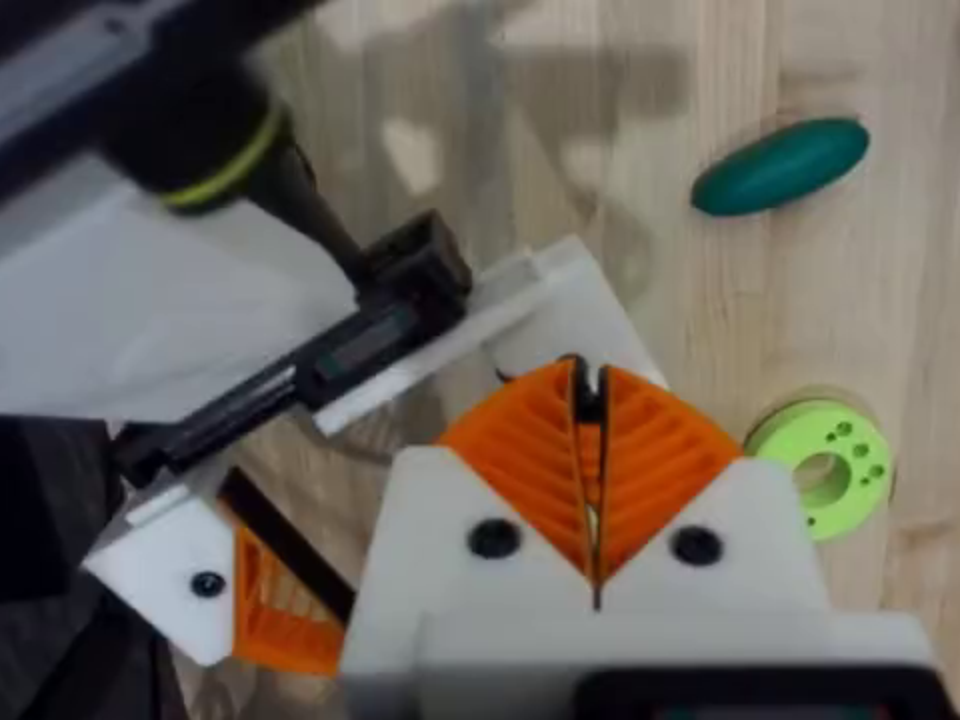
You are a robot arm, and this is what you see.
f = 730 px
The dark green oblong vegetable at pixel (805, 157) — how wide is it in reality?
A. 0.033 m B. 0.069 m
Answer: A. 0.033 m
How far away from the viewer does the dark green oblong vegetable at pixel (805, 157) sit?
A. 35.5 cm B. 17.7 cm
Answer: A. 35.5 cm
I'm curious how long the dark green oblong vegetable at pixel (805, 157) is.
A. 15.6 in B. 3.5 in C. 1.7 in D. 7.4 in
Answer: B. 3.5 in
